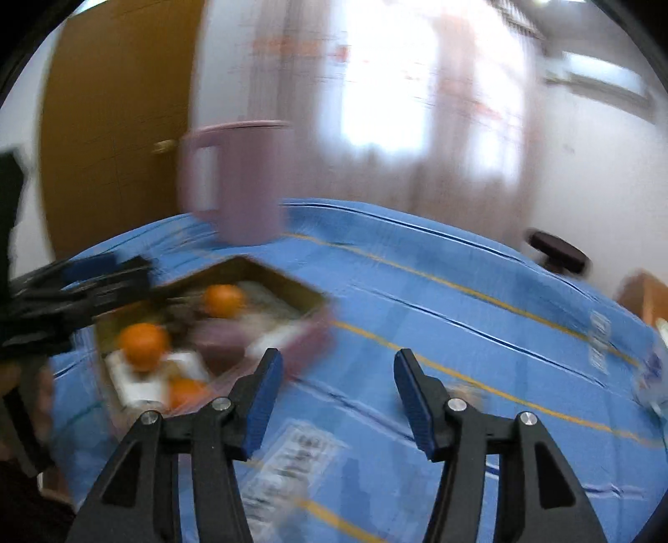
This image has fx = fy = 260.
estimated depth of the point at (223, 107): 705 millimetres
camera range to the point at (470, 223): 1594 millimetres
the point at (352, 466) distance to camera: 136 millimetres
measured depth of the point at (494, 170): 1470 millimetres
depth diff the point at (386, 70) - the point at (252, 175): 509 millimetres
the point at (145, 219) depth estimate: 822 millimetres
